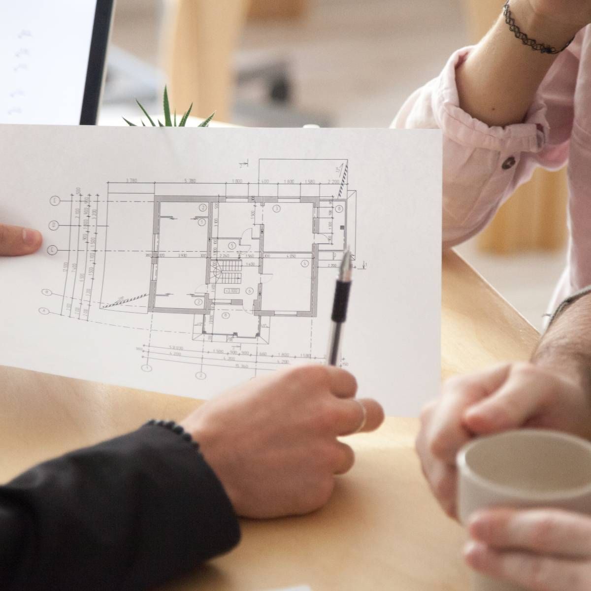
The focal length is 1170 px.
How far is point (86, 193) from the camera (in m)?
0.94
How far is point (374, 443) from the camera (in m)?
0.87
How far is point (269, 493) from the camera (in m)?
0.77
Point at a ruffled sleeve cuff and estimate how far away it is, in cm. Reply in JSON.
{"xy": [479, 129], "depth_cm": 104.6}
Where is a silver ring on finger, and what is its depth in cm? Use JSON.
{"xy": [364, 416], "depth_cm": 81.2}
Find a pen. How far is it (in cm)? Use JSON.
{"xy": [339, 308], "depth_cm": 81.0}
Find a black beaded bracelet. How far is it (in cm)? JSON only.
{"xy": [174, 429], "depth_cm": 76.8}
